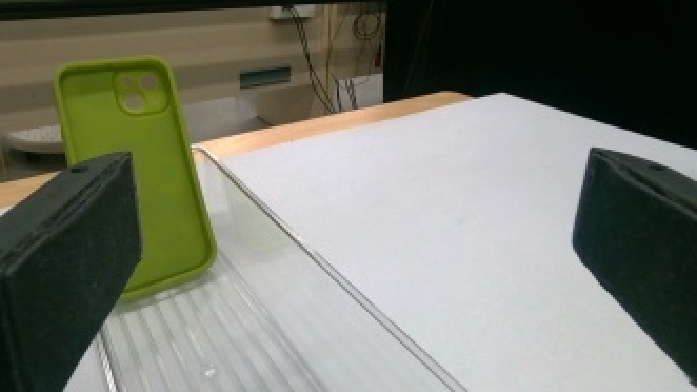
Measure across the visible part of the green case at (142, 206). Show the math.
True size: about 15.4 cm
Opposite edges: (105, 59), (163, 288)
Size in pixels = sqrt((163 - 105)^2 + (288 - 59)^2) = 236 px
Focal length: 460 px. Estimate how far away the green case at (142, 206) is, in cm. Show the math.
Distance = focal length * true size / size in pixels = 460 * 15.4 / 236 = 30.0 cm
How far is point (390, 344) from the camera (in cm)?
17.7
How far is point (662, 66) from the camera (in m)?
1.05
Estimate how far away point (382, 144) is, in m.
0.53
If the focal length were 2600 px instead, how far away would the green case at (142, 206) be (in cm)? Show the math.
Distance = focal length * true size / size in pixels = 2600 * 15.4 / 236 = 169.7 cm
